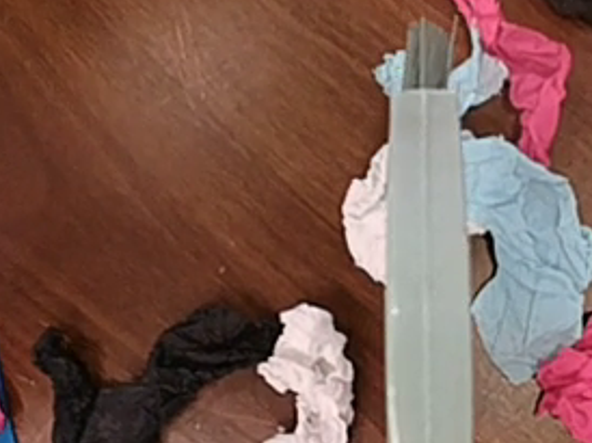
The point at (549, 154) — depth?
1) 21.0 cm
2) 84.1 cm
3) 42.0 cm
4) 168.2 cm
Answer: 1) 21.0 cm
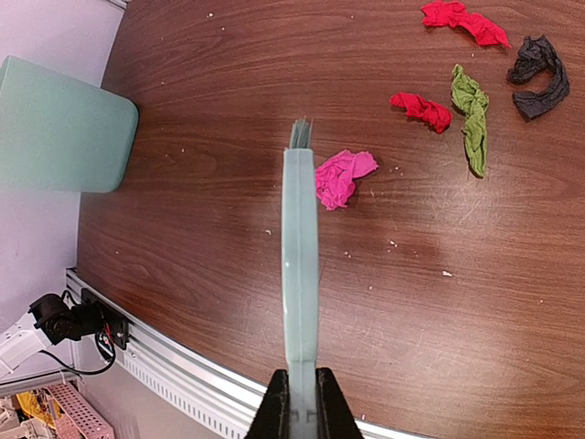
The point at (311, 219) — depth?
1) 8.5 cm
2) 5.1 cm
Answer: 1) 8.5 cm
